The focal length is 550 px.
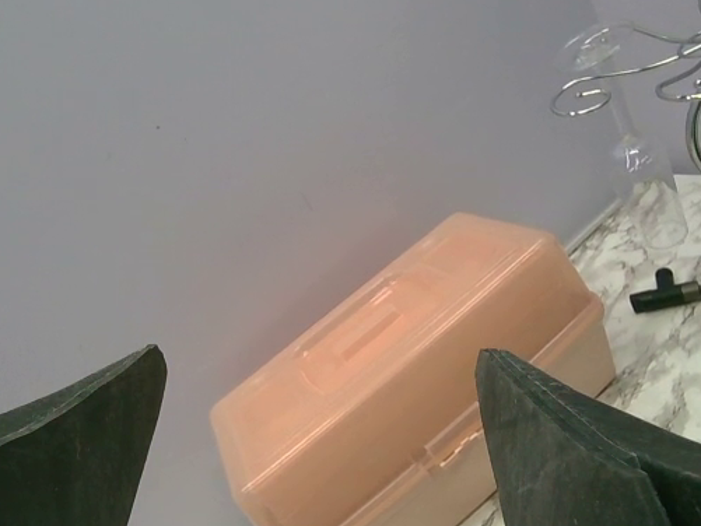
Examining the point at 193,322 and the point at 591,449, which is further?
the point at 193,322

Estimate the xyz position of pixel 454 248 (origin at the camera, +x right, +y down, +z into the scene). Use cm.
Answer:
(11.7, -1.6, 62.5)

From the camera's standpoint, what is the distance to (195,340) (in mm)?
663

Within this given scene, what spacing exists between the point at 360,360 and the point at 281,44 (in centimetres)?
37.7

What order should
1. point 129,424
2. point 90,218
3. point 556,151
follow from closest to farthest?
point 129,424 < point 90,218 < point 556,151

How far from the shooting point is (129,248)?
614 mm

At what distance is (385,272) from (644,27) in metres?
0.53

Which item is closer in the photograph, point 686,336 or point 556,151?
point 686,336

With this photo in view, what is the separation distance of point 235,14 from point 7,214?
0.33 m

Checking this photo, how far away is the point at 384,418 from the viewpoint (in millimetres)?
511

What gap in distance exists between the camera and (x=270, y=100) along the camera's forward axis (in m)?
0.66

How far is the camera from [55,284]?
58.9cm

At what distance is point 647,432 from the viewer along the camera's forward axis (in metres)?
0.09

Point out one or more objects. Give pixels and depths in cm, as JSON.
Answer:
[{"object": "pink box", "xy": [413, 402], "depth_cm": 51.7}]

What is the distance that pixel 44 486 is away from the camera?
0.09 m

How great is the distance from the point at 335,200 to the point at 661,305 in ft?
1.39

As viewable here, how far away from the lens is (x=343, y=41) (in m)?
0.68

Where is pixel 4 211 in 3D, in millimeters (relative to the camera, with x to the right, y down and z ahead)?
(-355, -52, 559)
